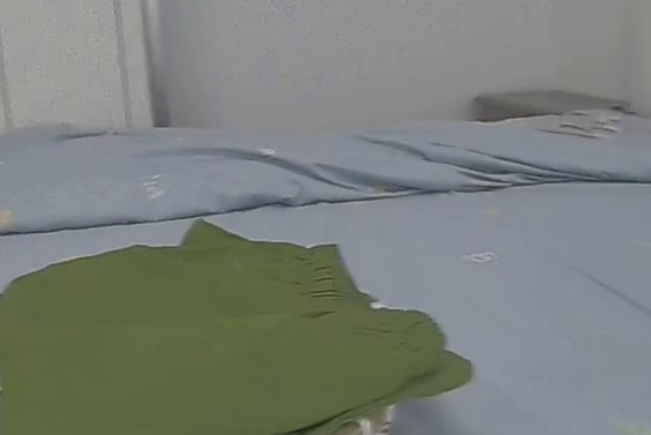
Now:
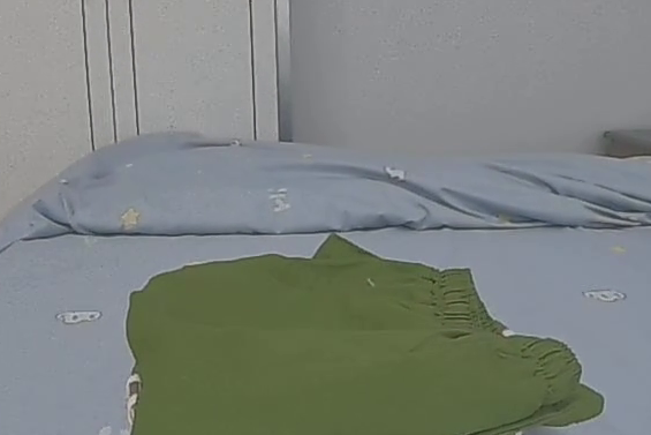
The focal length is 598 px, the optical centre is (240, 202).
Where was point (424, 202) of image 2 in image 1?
[298, 178]
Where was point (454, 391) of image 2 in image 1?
[316, 373]
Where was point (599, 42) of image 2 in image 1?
[467, 10]
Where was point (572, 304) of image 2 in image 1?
[446, 268]
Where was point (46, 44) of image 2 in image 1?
out of view
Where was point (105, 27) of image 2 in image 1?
out of view
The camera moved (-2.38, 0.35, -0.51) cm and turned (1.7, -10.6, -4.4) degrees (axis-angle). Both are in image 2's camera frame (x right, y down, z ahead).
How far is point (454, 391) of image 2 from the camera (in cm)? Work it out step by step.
In image 1: (316, 373)
Lens distortion: too large to triangulate
Estimated depth: about 28.9 cm
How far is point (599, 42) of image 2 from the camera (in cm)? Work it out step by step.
In image 1: (467, 10)
Lens distortion: too large to triangulate
Estimated depth: about 189.6 cm
